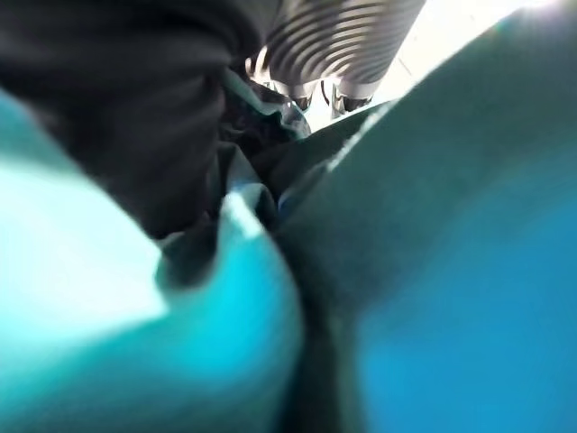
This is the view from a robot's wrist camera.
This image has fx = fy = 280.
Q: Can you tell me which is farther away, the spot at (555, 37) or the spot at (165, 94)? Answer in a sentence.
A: That's the spot at (165, 94).
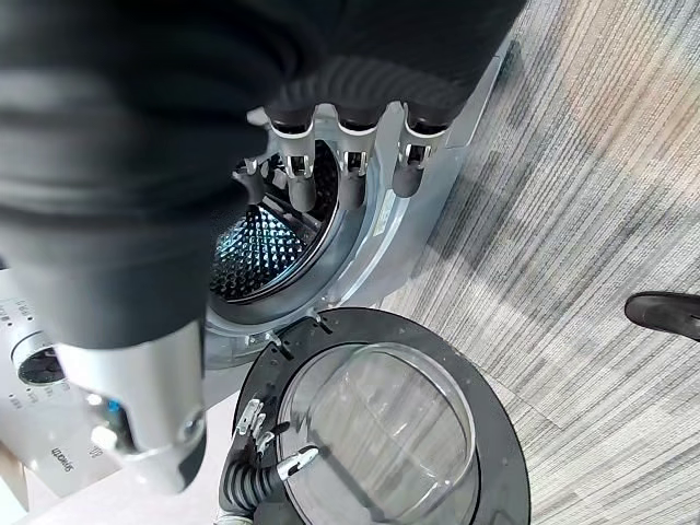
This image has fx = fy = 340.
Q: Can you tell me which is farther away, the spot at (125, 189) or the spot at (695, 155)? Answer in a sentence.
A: That's the spot at (695, 155).
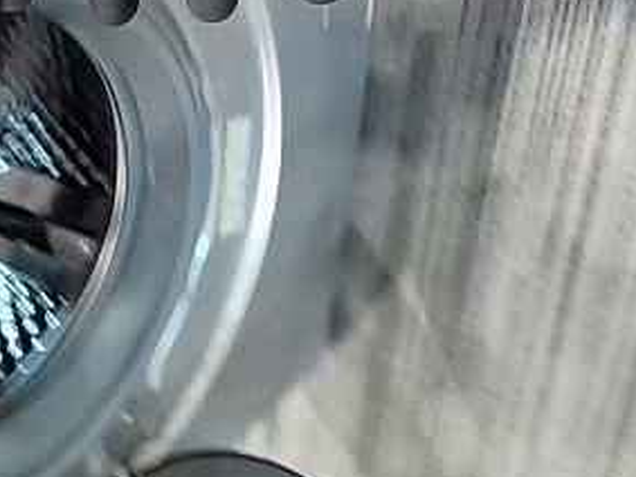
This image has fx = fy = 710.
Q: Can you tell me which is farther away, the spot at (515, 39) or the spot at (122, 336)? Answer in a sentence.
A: That's the spot at (515, 39).
